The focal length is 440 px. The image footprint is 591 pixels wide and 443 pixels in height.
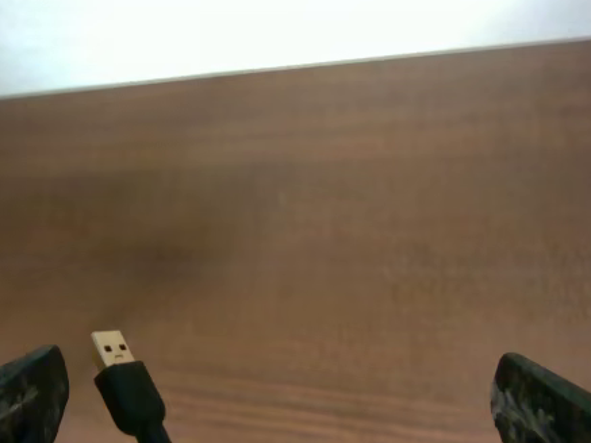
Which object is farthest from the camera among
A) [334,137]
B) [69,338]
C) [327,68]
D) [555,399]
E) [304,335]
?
[327,68]

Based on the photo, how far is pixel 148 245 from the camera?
18.48 inches

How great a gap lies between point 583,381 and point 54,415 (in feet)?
1.23

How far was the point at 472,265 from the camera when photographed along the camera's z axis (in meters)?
0.40

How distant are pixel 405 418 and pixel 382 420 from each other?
0.059ft

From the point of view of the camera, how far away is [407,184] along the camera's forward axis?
0.45m

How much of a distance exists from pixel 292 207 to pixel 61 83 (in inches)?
16.20

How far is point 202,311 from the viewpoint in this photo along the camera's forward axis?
422 millimetres

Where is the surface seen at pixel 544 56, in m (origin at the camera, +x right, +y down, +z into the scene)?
(0.279, -0.186, 0.496)

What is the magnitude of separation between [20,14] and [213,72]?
0.782ft

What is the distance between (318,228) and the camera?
1.451 feet

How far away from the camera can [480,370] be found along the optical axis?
35.4 centimetres

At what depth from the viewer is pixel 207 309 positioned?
1.383 ft

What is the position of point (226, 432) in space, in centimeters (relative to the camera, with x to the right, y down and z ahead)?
(-5.8, 17.7, 36.5)

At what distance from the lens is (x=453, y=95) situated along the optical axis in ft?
1.61

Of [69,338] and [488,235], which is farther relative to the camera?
[69,338]

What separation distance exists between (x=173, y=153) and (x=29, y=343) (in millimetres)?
258

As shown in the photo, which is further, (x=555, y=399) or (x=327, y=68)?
(x=327, y=68)

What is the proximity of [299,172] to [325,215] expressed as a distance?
63 millimetres

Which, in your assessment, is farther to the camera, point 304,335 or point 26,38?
point 26,38

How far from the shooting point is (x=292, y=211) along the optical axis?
1.500ft

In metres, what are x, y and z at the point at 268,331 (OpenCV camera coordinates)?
(-0.025, 0.100, 0.400)

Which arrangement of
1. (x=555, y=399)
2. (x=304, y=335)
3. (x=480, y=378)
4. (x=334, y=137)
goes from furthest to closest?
(x=334, y=137), (x=304, y=335), (x=480, y=378), (x=555, y=399)
